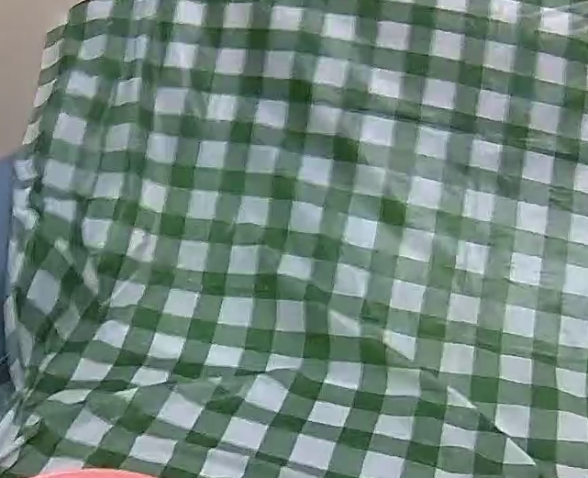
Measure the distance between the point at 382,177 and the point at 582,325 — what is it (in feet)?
0.860

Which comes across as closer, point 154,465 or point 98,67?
point 154,465

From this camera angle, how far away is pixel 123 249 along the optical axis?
0.722 metres

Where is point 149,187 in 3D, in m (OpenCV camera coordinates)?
(-0.159, -0.059, 0.749)

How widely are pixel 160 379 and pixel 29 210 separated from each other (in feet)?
0.679

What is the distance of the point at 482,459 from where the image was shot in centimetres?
55.4

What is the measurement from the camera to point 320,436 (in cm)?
57.7

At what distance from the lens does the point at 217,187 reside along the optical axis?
75.6 centimetres

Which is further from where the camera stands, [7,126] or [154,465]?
[7,126]

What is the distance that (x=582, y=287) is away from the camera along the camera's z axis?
26.91 inches

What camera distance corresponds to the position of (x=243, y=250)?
73.5 centimetres

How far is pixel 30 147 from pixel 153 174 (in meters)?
0.141

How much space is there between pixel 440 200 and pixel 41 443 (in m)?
0.467

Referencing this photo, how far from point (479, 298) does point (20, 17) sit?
2.704 ft

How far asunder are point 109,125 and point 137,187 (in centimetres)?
8.0

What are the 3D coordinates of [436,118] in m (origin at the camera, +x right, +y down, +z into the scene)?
(0.156, -0.134, 0.739)

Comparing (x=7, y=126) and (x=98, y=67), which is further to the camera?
(x=7, y=126)

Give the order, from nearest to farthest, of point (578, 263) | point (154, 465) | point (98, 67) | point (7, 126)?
1. point (154, 465)
2. point (578, 263)
3. point (98, 67)
4. point (7, 126)

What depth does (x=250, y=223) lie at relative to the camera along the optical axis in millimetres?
743

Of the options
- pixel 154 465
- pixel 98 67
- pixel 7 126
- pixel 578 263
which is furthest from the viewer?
pixel 7 126

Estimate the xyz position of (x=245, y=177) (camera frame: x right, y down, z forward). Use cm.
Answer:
(-5.3, -6.8, 75.4)

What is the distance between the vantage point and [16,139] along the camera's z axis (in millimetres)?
1085

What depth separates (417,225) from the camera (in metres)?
0.720
